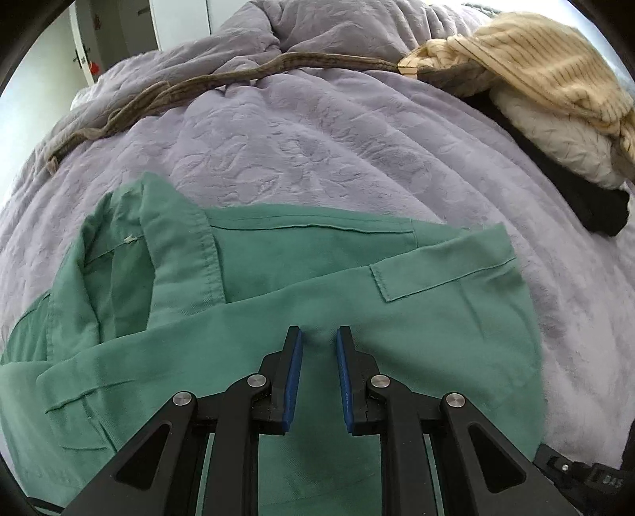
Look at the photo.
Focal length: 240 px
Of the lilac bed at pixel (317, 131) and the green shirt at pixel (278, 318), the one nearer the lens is the green shirt.
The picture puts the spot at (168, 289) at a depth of 13.2 cm.
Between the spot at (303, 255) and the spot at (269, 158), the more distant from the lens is the spot at (269, 158).
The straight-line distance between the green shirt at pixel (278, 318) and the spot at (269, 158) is 13.3 cm.
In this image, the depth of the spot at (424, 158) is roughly 20.0 cm.
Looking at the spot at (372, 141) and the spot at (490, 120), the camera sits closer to the spot at (372, 141).
